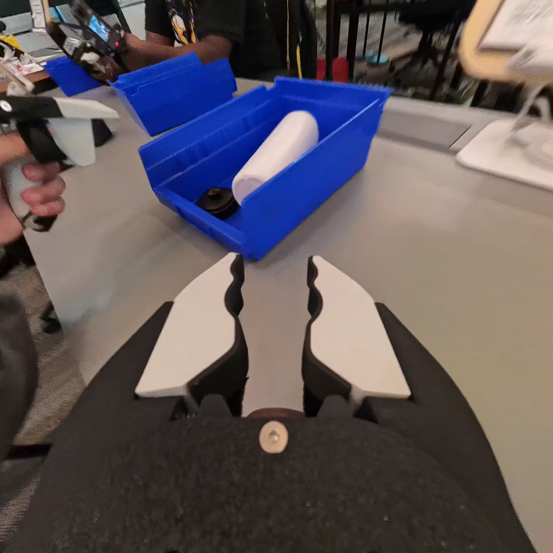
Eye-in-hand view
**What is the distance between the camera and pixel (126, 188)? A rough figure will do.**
46 cm or so.

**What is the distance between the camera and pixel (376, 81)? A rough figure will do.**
241 cm or so.

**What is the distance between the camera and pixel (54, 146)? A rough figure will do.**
22 cm or so.

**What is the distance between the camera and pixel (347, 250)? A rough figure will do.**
29 cm or so.

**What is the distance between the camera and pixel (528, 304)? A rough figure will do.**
23 cm or so.

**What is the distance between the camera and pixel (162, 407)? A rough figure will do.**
6 cm or so.

